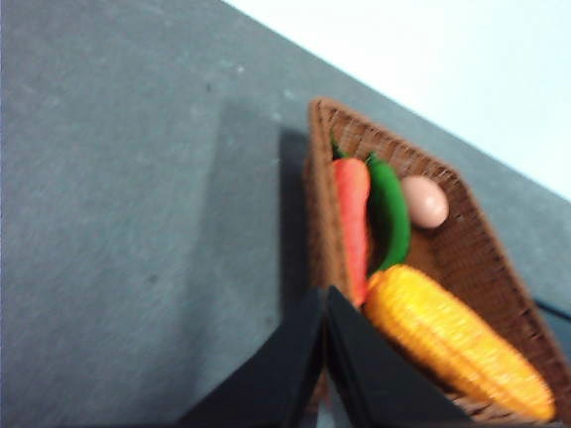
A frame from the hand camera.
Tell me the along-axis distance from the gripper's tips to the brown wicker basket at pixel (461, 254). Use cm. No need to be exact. Looks like 27 centimeters.
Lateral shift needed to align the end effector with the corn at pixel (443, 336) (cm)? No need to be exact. 7 centimeters right, more or less.
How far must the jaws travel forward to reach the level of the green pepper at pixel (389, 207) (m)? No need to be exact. That'd be 0.25 meters.
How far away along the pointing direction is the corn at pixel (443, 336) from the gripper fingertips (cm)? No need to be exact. Estimated 13 centimeters.
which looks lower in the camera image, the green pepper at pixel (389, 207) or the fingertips The fingertips are lower in the camera image.
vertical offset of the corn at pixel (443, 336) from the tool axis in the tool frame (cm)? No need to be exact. It's 11 centimeters down in the gripper's frame.
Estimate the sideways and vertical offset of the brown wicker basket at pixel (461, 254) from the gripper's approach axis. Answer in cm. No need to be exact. Go 13 centimeters right and 13 centimeters down.
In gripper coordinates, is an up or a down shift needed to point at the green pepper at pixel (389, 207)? Move down.
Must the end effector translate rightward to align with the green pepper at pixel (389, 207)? yes
